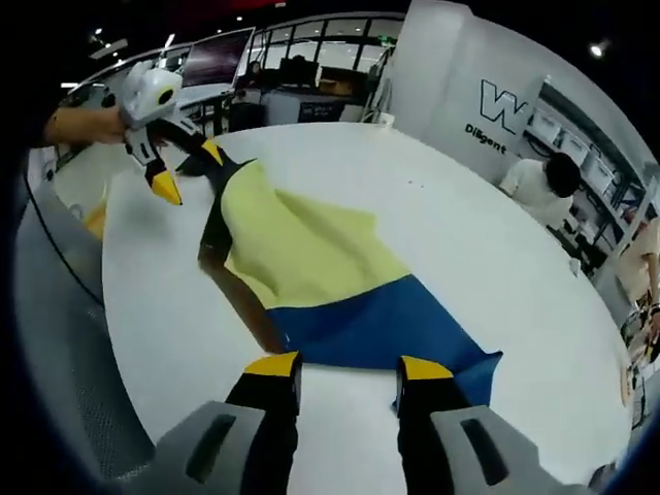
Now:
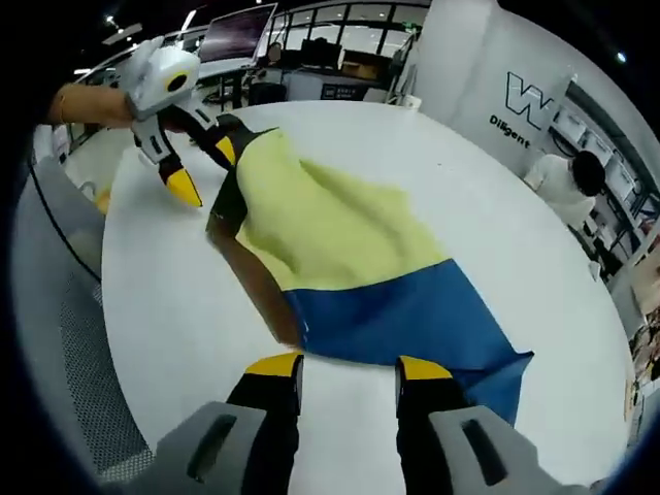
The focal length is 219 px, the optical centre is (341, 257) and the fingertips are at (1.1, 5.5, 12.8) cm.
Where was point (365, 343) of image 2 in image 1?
[343, 351]
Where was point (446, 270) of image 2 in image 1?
[406, 285]
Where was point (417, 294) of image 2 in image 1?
[382, 307]
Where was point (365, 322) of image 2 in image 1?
[338, 333]
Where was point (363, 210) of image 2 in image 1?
[333, 236]
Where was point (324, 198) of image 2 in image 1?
[298, 226]
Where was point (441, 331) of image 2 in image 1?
[407, 337]
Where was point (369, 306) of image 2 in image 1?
[341, 319]
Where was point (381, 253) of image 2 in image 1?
[348, 272]
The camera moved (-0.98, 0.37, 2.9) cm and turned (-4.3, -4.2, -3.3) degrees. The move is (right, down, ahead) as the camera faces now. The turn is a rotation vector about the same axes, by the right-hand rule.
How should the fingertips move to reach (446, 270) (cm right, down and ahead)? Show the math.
In image 1: (406, 285)
Lens distortion: too large to triangulate
Depth ~ 16.3 cm
Right of the camera ~ 8.5 cm
Down from the camera ~ 1.0 cm
From the fingertips = (right, down, depth) - fingertips = (8.5, 1.0, 16.3) - (1.1, 5.5, 12.8) = (7.4, -4.5, 3.5) cm
Between the fingers? no
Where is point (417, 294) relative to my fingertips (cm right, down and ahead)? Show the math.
In image 1: (382, 307)
Lens distortion: too large to triangulate
Depth ~ 15.3 cm
Right of the camera ~ 5.6 cm
Down from the camera ~ 2.7 cm
From the fingertips = (right, down, depth) - fingertips = (5.6, 2.7, 15.3) - (1.1, 5.5, 12.8) = (4.5, -2.8, 2.5) cm
Between the fingers? no
